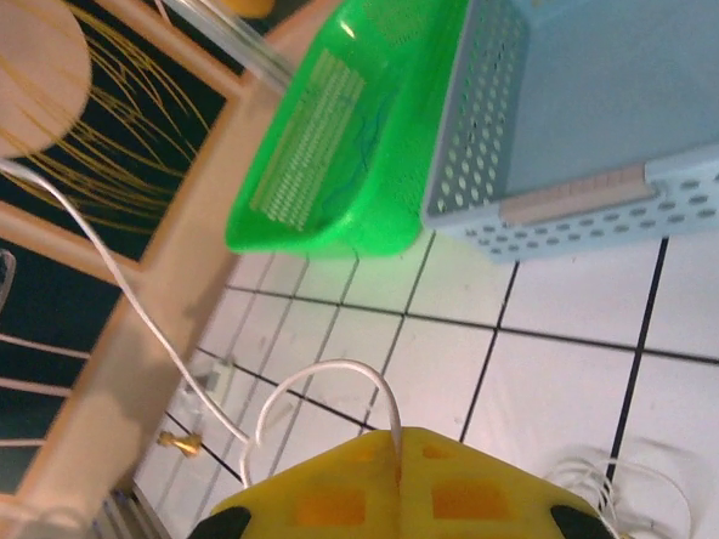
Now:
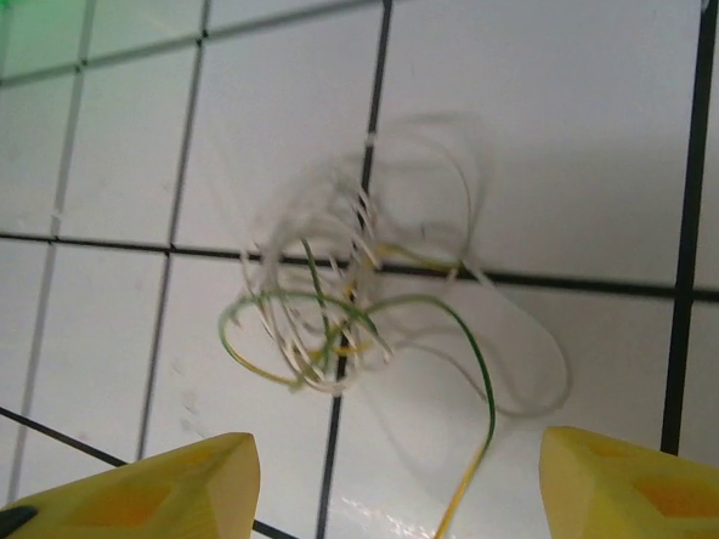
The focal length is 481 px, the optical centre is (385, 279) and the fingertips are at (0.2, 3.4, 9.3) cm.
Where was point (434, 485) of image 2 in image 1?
out of view
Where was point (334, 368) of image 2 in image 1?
out of view
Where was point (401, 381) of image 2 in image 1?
out of view
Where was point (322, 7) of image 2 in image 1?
[588, 340]
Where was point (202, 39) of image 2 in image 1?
[497, 329]
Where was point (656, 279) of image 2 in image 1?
out of view
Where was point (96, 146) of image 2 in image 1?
[406, 371]
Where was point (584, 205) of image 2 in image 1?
out of view
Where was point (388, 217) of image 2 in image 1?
[625, 504]
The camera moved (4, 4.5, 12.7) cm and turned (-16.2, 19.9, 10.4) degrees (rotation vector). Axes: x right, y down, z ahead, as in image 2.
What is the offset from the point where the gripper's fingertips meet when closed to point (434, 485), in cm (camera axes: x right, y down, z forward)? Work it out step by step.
Match in image 1: out of view, so can't triangulate
Depth ≈ 14.7 cm
Right of the camera = (x − centre x) × depth ÷ focal length = (434 − 385) × 14.7 ÷ 481 = 1.5 cm
Down from the camera = (y − centre y) × depth ÷ focal length = (485 − 279) × 14.7 ÷ 481 = 6.3 cm
From the fingertips = (right, down, depth) − fingertips = (1.5, 6.3, 14.7) − (0.2, 3.4, 9.3) = (1.3, 2.9, 5.4) cm
Between the fingers? no
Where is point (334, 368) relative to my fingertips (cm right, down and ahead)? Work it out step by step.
Match in image 1: out of view, so can't triangulate
Depth ≈ 16.8 cm
Right of the camera = (x − centre x) × depth ÷ focal length = (334 − 385) × 16.8 ÷ 481 = -1.8 cm
Down from the camera = (y − centre y) × depth ÷ focal length = (368 − 279) × 16.8 ÷ 481 = 3.1 cm
From the fingertips = (right, down, depth) − fingertips = (-1.8, 3.1, 16.8) − (0.2, 3.4, 9.3) = (-2.0, -0.3, 7.5) cm
Between the fingers? no
